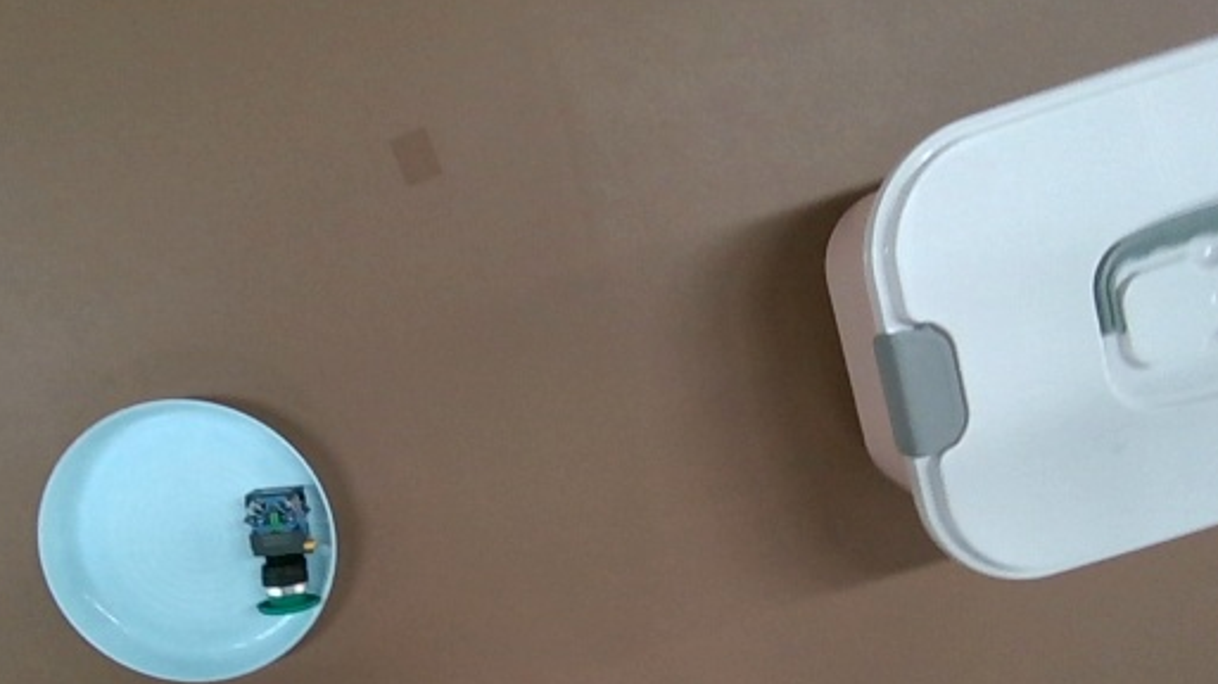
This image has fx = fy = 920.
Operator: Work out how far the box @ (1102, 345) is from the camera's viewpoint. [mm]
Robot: Roughly 449 mm from the viewpoint.
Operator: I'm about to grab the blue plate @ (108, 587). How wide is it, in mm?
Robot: I'd estimate 185 mm.
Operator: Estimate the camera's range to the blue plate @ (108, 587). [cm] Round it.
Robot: Its depth is about 60 cm.
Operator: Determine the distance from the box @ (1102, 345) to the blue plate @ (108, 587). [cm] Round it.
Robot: I'd say 59 cm.
